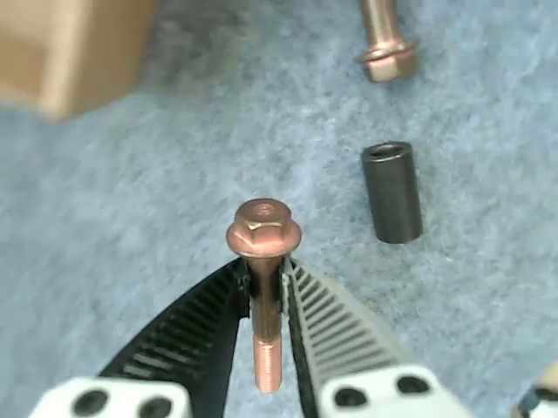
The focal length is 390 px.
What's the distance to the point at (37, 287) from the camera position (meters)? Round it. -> 0.18
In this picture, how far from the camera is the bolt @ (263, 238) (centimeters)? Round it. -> 11
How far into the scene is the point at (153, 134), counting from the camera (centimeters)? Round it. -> 15
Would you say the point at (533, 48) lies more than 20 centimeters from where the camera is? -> No.
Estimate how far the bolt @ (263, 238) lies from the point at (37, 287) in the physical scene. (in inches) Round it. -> 5
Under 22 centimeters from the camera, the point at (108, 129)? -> Yes.
